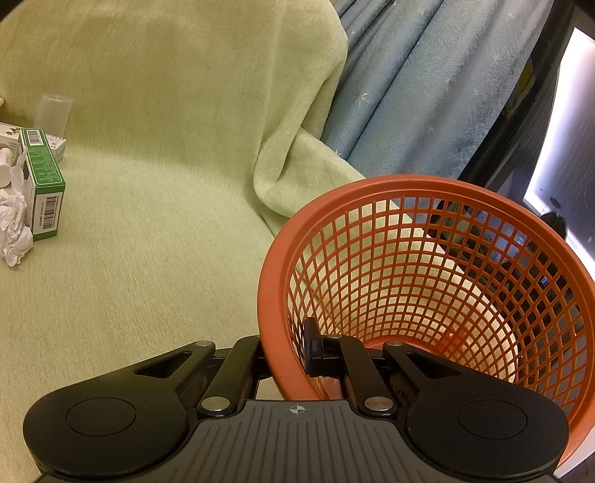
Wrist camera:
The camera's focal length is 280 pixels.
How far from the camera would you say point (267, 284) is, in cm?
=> Roughly 10.5 centimeters
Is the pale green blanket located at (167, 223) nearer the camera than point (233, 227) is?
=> Yes
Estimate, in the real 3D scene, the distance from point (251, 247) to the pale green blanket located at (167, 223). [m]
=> Roughly 0.117 meters
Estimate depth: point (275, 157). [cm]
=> Roughly 43.2 centimeters
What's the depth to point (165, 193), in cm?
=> Roughly 31.9 centimeters
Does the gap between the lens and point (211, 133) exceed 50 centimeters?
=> No
